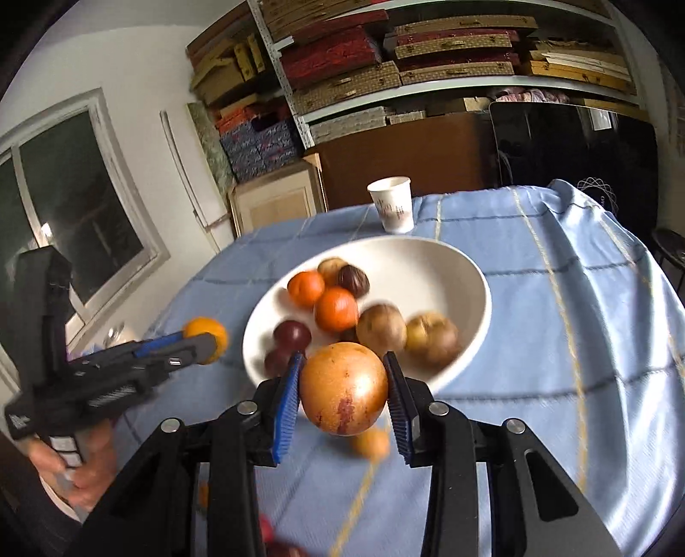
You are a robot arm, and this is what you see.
Looking at this photo, is the surface at x=419, y=95 or the surface at x=254, y=99 farther from where the picture was taken?
The surface at x=254, y=99
Looking at this photo, is the surface at x=197, y=97 or the surface at x=404, y=268 farther from where the picture was taken?
The surface at x=197, y=97
Looking at this photo, is the surface at x=497, y=449 or the surface at x=357, y=138 farther from where the picture was taken?
The surface at x=357, y=138
Give the depth of the surface at x=275, y=130 relative to the camera. Answer in metres.
1.276 meters
How far is the surface at x=197, y=97 away from the surface at x=497, y=449 in metres?
1.994 meters
